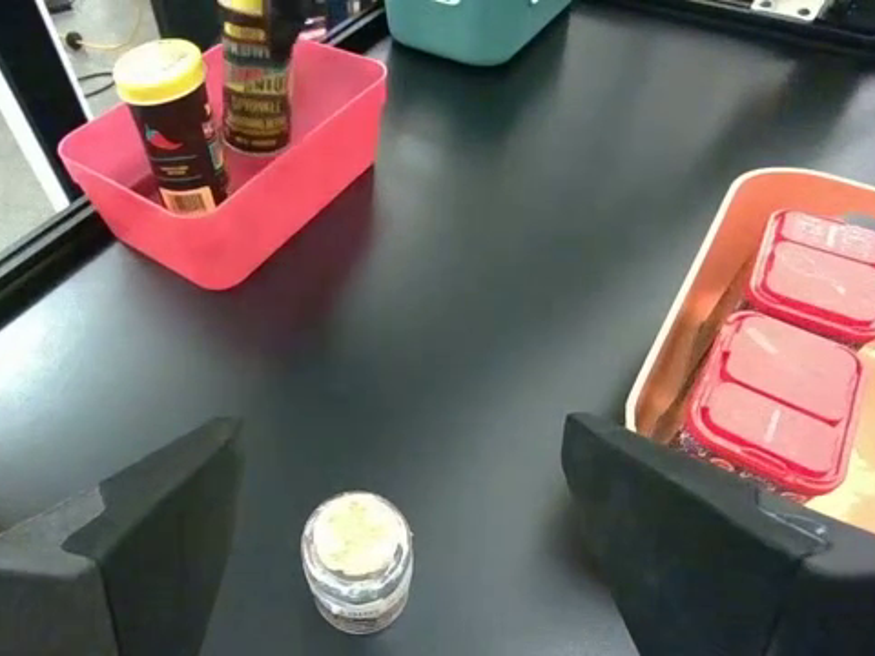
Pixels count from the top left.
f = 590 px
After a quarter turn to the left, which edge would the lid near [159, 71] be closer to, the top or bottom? bottom
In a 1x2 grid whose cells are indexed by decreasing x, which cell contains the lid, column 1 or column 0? column 1
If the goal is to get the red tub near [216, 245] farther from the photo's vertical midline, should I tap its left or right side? right
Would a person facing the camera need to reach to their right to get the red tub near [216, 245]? yes
